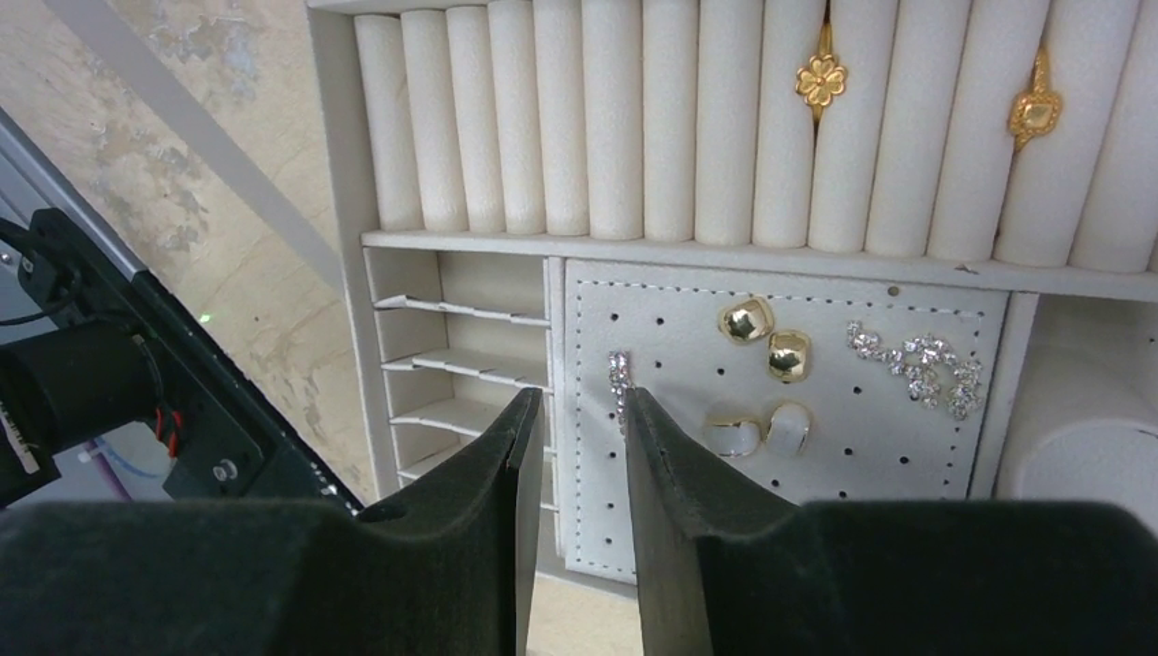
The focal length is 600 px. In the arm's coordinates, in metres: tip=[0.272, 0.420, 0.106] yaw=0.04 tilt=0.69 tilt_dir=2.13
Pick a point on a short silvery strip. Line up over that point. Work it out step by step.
Short silvery strip: pixel (617, 371)
Spot straight below the gripper: (603, 378)
Error right in the image ≈ 0.004 m
Error up in the image ≈ 0.003 m
Image right, in the arm's axes = (cos(yaw), sin(yaw)) = (cos(0.04), sin(0.04)) = (0.999, 0.040)
Image up, in the arm's axes = (-sin(yaw), cos(yaw)) = (-0.040, 0.999)
Move = error right * image right + error up * image up = 0.004 * (0.999, 0.040) + 0.003 * (-0.040, 0.999) = (0.004, 0.003) m
Target = tip + move = (0.272, 0.420) + (0.004, 0.003) = (0.276, 0.423) m
Distance to move = sqrt(0.004^2 + 0.003^2) = 0.005 m
Lined up before the move (within 0.02 m)? 0.005 < 0.02, so yes
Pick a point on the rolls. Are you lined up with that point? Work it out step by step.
Rolls: pixel (615, 123)
Spot straight below the gripper: (603, 378)
Error right in the image ≈ 0.001 m
Error up in the image ≈ 0.066 m
Image right, in the arm's axes = (cos(yaw), sin(yaw)) = (cos(0.04), sin(0.04)) = (0.999, 0.040)
Image up, in the arm's axes = (-sin(yaw), cos(yaw)) = (-0.040, 0.999)
Move = error right * image right + error up * image up = 0.001 * (0.999, 0.040) + 0.066 * (-0.040, 0.999) = (-0.002, 0.066) m
Target = tip + move = (0.272, 0.420) + (-0.002, 0.066) = (0.270, 0.486) m
Distance to move = sqrt((-0.002)^2 + 0.066^2) = 0.066 m
Lined up (within 0.02 m)? 0.066 >= 0.02, so no
